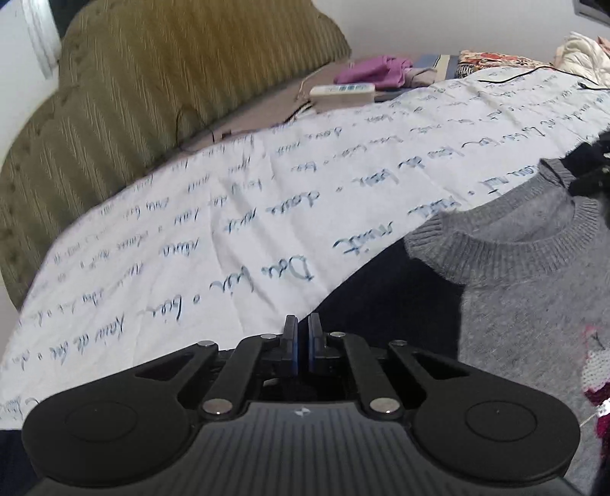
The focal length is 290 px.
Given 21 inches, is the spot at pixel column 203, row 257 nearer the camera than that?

Yes

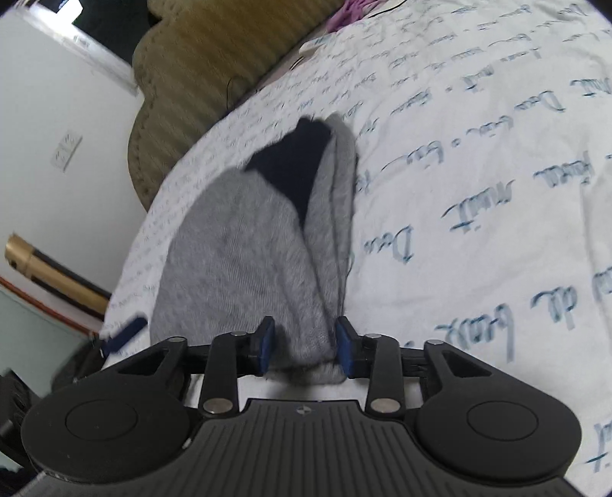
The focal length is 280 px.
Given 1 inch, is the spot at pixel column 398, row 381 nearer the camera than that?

No

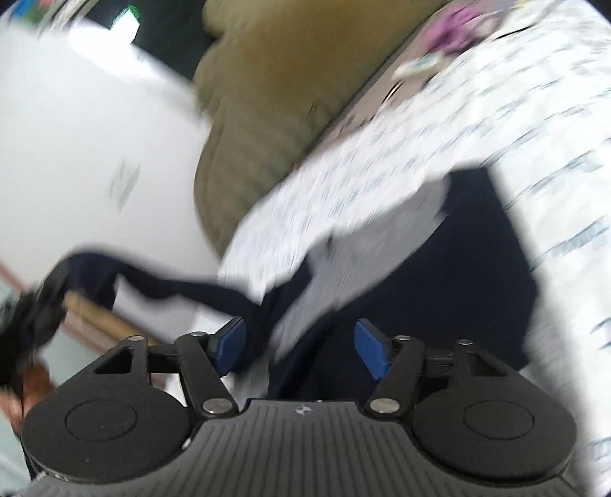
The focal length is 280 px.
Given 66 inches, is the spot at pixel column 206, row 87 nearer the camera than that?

Yes

